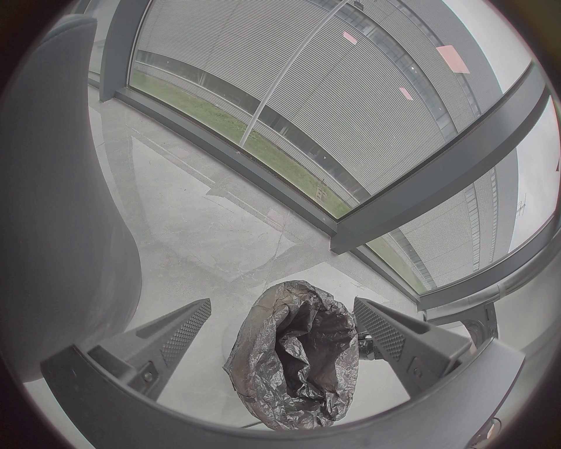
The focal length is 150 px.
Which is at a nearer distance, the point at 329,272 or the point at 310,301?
the point at 310,301

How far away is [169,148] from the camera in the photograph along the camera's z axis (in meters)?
0.46

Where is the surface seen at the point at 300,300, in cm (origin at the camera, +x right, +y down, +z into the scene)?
(2.8, 10.8, 20.7)

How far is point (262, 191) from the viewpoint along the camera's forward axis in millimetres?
645

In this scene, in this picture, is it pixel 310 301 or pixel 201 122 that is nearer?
pixel 310 301

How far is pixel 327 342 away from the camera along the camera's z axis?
26.8 centimetres

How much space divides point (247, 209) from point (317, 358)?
0.50 m

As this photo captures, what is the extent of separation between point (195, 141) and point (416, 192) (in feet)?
2.89

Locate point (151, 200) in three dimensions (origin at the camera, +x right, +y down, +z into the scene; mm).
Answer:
(-386, -76, 359)

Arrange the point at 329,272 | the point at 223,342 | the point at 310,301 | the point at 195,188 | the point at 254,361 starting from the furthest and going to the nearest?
the point at 329,272
the point at 195,188
the point at 223,342
the point at 310,301
the point at 254,361

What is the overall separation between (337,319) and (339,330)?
28 mm

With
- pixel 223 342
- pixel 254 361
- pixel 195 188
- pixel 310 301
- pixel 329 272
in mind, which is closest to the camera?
pixel 254 361

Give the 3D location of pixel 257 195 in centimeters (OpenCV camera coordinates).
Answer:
(-9.8, -12.7, 61.8)

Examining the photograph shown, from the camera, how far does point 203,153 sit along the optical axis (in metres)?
0.55

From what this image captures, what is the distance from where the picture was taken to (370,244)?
86.4cm

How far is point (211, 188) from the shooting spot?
50.5cm

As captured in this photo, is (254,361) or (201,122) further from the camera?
(201,122)

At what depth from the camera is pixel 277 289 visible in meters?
0.23

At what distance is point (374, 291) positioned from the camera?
80.5cm

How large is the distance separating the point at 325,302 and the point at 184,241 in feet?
1.27

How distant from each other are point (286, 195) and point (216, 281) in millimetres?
442

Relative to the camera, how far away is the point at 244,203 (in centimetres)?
56.2

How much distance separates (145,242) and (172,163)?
0.990 ft
